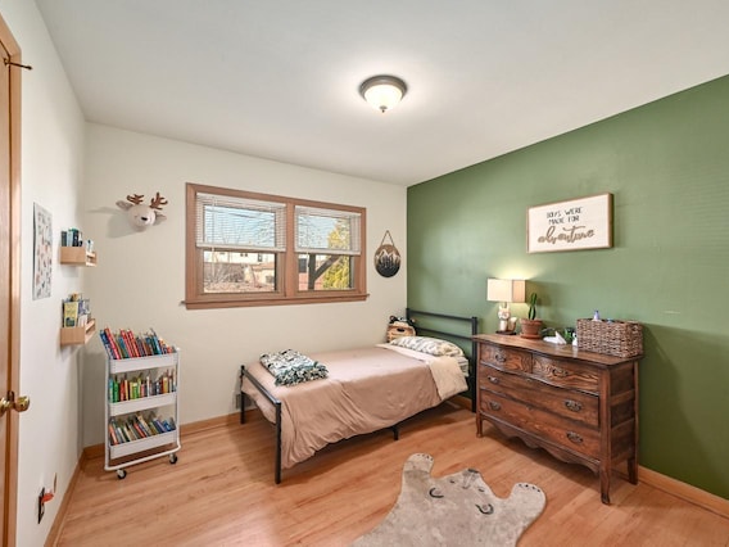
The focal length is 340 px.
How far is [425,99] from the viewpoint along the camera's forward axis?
230 cm

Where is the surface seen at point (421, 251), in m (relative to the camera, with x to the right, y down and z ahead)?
(0.74, -0.29, 4.30)

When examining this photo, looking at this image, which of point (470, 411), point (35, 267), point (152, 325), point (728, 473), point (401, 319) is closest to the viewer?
point (35, 267)

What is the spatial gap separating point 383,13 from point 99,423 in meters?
3.41

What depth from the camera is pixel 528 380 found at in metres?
2.55

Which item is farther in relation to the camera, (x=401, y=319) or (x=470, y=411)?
(x=401, y=319)

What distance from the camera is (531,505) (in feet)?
6.70

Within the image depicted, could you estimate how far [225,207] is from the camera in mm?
3317

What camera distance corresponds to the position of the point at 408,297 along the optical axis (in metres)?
4.51

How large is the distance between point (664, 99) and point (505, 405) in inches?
97.3

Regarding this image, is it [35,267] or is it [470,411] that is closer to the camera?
[35,267]

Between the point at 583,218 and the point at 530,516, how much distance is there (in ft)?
7.01

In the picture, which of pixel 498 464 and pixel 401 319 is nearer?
pixel 498 464

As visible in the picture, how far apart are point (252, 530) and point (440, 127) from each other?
9.93 feet

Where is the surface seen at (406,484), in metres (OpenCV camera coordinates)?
(0.29, 1.43, 2.28)

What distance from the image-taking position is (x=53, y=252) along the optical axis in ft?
6.03

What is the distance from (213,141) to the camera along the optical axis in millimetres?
3063

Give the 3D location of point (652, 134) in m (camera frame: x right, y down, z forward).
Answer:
(2.01, -0.97, 2.30)

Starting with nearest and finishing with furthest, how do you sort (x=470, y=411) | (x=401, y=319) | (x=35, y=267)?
(x=35, y=267), (x=470, y=411), (x=401, y=319)

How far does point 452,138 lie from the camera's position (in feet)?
9.64

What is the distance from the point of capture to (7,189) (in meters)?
1.19

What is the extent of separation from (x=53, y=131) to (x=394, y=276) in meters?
3.40

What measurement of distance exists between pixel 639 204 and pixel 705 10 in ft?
3.89
